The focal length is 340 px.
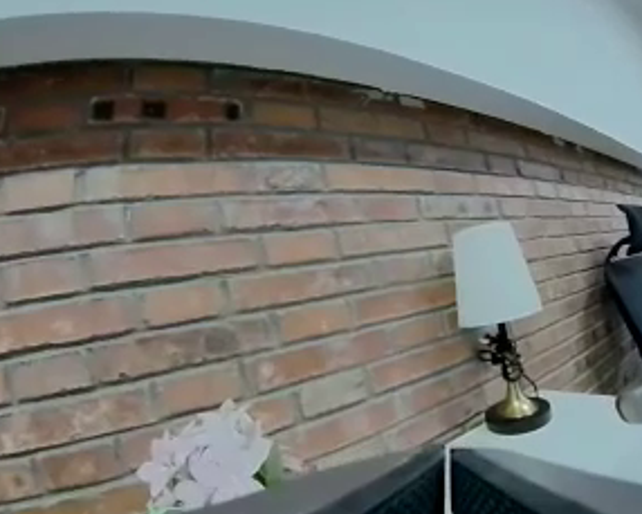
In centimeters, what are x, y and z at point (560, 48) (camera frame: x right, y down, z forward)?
(66.7, -66.7, 77.2)

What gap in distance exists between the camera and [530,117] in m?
0.721

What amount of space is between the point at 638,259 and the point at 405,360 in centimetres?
101.8

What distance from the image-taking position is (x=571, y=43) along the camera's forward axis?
82.0 centimetres

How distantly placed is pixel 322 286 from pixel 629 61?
188.8 centimetres

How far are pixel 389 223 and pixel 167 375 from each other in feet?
1.409

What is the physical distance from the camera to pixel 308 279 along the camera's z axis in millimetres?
544

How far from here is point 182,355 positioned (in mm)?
463

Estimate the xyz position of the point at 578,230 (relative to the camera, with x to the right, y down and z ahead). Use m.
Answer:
(0.784, -0.100, 0.850)

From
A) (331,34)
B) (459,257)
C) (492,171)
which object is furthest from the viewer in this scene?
(492,171)

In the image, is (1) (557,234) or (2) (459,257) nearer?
(2) (459,257)

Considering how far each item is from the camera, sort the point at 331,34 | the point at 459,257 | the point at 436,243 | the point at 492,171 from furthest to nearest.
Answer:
the point at 492,171, the point at 436,243, the point at 459,257, the point at 331,34

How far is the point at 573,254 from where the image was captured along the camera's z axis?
81.4cm

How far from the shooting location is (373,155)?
0.634 m

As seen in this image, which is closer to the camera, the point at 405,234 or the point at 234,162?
the point at 234,162

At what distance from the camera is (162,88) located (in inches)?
20.74

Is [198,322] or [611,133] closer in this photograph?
[198,322]

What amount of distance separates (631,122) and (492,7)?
85.8 cm

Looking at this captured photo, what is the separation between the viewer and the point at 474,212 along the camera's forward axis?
2.286ft

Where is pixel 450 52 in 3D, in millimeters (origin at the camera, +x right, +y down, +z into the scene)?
(220, -399, 568)

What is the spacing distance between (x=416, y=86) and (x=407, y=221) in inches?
10.44

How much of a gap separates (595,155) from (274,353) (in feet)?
4.362

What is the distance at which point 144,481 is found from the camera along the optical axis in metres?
0.328
